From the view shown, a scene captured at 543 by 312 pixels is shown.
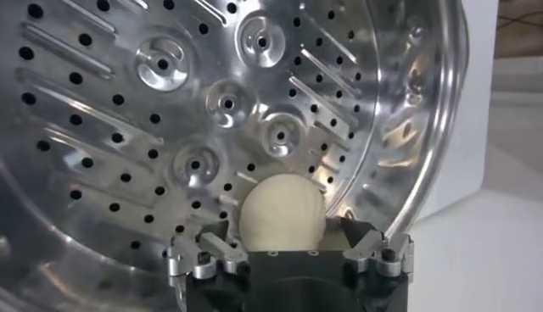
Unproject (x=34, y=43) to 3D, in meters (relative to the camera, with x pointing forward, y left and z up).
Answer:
(0.153, 0.132, 0.063)

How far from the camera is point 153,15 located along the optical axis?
173 millimetres

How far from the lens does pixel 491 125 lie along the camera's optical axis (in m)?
0.968

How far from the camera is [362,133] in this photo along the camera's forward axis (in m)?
0.264

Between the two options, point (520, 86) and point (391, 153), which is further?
point (520, 86)

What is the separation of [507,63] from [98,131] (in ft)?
4.445

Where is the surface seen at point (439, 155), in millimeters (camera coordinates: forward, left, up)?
(212, -125, 3)

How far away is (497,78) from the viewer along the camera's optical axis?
1.082 m

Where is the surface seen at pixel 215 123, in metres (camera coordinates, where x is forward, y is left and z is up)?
(0.207, 0.044, 0.026)

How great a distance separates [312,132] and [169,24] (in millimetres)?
135

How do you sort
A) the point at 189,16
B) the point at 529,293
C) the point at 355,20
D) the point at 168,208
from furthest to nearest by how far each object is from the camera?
the point at 529,293, the point at 355,20, the point at 168,208, the point at 189,16

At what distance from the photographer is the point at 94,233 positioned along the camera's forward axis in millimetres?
193

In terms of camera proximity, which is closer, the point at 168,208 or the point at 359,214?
the point at 168,208

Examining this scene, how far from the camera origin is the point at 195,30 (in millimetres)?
186

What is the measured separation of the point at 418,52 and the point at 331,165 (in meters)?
0.114

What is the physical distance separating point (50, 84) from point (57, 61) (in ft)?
0.045

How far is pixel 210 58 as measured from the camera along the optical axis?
7.65 inches

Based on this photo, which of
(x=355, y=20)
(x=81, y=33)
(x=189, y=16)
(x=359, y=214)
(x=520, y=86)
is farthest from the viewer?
(x=520, y=86)

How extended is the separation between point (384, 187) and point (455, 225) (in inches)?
16.61

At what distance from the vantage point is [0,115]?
0.155 m

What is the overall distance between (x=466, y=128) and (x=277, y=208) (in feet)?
1.650

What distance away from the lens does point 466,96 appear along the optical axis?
531mm

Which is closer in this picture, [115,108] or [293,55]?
[115,108]
